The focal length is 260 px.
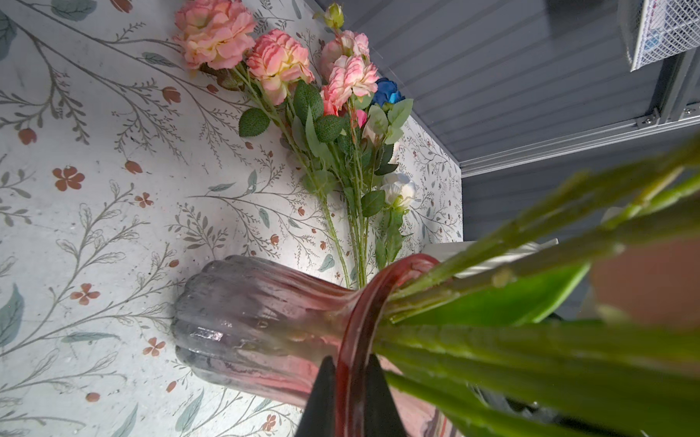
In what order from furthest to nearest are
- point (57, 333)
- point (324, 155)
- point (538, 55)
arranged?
point (538, 55) > point (324, 155) > point (57, 333)

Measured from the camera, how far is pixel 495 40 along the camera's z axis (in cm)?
47.9

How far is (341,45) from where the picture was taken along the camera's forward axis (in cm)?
36.5

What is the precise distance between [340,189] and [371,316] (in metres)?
0.318

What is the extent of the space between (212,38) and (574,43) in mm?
596

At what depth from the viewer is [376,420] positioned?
0.064m

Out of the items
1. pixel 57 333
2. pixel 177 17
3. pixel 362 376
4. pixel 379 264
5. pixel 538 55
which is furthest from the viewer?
pixel 538 55

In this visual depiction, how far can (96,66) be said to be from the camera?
8.12 inches

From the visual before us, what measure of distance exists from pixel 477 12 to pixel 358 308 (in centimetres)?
53.0

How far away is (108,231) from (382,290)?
0.733ft

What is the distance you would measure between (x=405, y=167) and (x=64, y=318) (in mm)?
536

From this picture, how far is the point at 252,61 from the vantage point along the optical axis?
274 mm

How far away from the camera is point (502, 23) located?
45.0 cm

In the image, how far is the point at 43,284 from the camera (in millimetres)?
173

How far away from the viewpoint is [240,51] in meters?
0.234

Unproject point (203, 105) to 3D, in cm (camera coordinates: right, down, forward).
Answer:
(-14.9, -10.7, 26.4)

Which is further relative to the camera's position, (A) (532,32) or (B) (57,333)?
(A) (532,32)

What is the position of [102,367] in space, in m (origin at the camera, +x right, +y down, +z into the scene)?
(-0.183, 0.103, 0.189)

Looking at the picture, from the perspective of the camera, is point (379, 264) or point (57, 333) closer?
point (57, 333)

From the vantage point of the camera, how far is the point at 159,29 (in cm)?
24.3

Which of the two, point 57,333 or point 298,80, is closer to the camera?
point 57,333

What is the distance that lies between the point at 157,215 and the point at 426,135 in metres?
0.611

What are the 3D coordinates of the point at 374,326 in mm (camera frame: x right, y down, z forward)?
(9, 37, 95)
